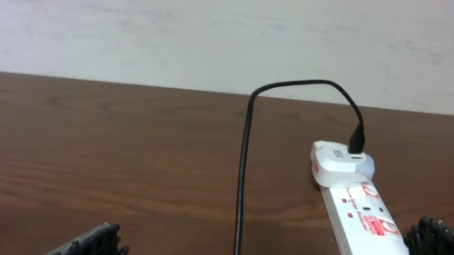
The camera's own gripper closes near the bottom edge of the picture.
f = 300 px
Question: Looking down from my wrist, is the white adapter @ (342, 160) off to my left?
Answer: no

Question: How far does the hand need to go straight ahead to be even with the white adapter @ (342, 160)?
Answer: around 0.225 metres

